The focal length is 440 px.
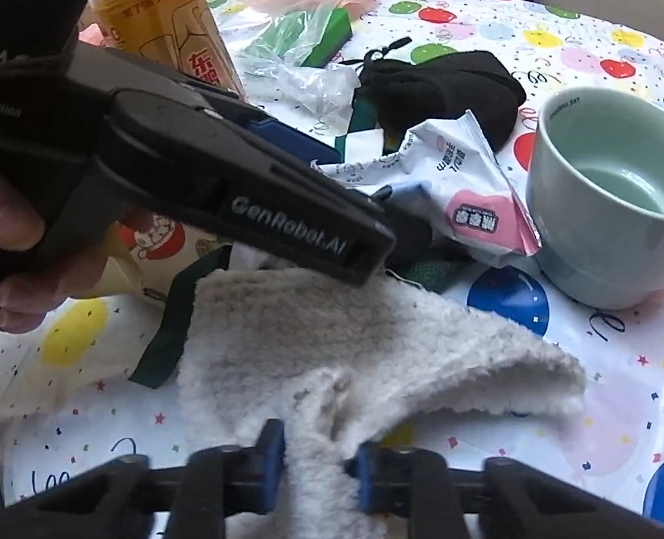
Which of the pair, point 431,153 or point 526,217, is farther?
point 431,153

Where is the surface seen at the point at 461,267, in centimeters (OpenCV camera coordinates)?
(6.1, -0.2, 20.5)

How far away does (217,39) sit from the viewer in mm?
247

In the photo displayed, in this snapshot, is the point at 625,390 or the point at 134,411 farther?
the point at 134,411

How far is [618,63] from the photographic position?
319 mm

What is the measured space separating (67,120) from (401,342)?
0.385 feet

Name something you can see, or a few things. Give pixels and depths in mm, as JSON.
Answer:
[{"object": "fluffy off-white towel", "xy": [358, 349], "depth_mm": 136}, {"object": "balloon-print tablecloth", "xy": [656, 373], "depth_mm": 155}, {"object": "tea bottle", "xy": [161, 10], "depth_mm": 206}]

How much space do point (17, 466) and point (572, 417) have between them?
272mm

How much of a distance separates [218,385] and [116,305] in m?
0.134

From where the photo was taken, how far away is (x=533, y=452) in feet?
0.487

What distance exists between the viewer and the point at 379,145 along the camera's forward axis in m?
0.242

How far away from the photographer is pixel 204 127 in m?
0.113

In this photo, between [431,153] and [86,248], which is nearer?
[86,248]

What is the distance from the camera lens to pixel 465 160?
0.184 m

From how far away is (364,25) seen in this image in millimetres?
413

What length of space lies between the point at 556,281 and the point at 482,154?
6.6 centimetres

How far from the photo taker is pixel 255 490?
0.082 meters

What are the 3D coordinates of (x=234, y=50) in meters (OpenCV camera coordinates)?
(-0.104, -0.245, 0.441)
